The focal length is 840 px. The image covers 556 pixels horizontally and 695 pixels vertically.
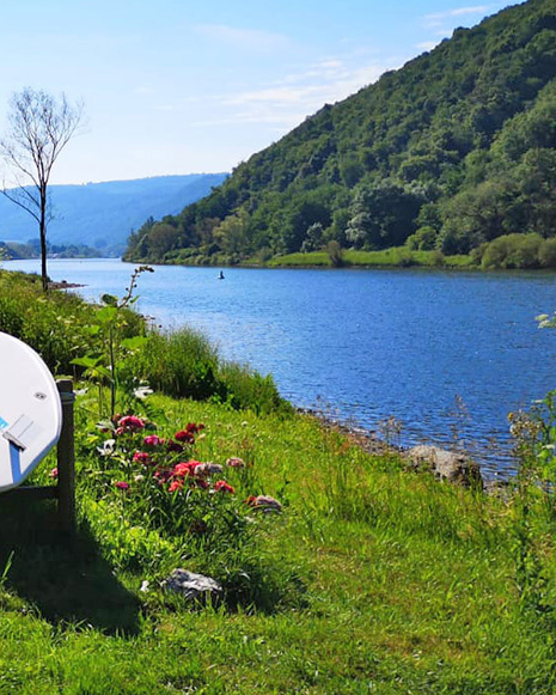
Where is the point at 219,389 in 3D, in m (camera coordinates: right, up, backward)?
(-1.06, -0.74, -15.01)

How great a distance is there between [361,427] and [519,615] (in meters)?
12.5

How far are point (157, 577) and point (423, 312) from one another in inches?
1661

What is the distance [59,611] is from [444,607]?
2.51 m

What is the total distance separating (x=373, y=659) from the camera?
4790 millimetres

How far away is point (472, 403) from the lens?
20863mm

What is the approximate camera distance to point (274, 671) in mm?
4548

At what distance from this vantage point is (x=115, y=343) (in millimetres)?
8365

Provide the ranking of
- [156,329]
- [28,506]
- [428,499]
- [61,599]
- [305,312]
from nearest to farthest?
[61,599]
[28,506]
[428,499]
[156,329]
[305,312]

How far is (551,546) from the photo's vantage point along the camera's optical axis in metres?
6.71

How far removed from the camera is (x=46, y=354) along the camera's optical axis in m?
14.2

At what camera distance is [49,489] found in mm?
6012

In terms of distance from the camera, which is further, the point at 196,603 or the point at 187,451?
the point at 187,451

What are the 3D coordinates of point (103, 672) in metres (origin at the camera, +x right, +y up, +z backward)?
(-0.88, -1.63, -4.26)

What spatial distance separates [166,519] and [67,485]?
804 millimetres

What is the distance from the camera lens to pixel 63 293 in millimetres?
25597

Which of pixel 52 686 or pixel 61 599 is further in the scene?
pixel 61 599

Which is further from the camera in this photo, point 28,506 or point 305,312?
point 305,312

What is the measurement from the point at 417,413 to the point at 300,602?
14.5 m

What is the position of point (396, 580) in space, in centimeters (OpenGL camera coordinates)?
(84, -166, -617)

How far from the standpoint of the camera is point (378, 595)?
19.3 ft

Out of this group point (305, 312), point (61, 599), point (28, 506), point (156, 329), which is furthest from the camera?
point (305, 312)

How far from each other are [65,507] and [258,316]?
1581 inches
